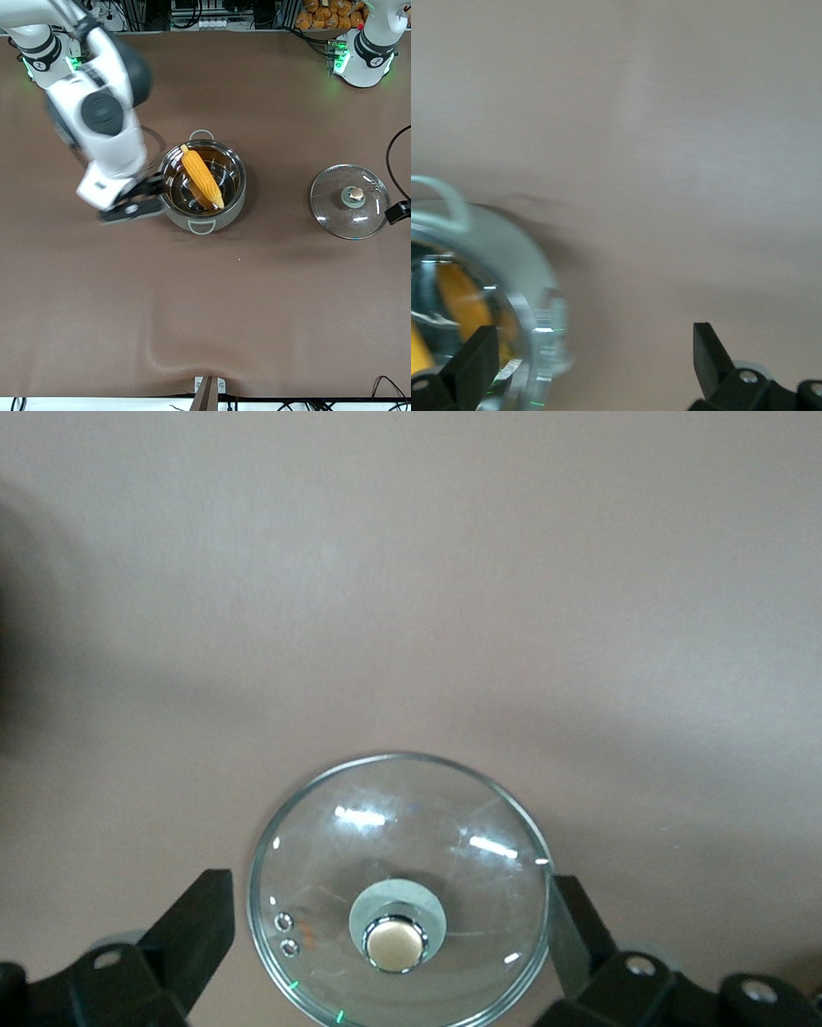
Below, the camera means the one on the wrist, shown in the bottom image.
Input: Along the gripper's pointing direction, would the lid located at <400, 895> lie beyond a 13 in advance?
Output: no
